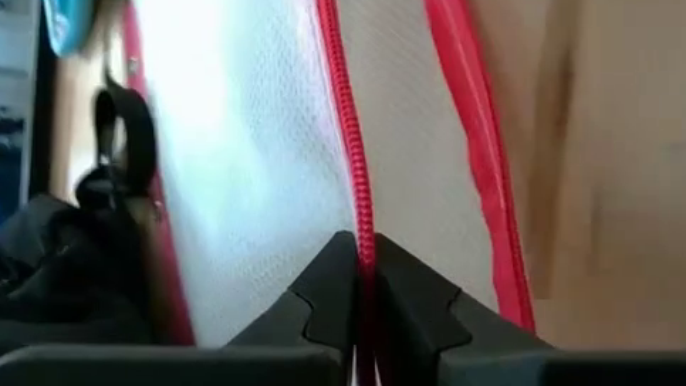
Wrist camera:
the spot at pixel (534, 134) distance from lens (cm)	14.2
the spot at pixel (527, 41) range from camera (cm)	14.2
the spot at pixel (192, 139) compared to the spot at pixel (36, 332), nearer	spot at pixel (36, 332)
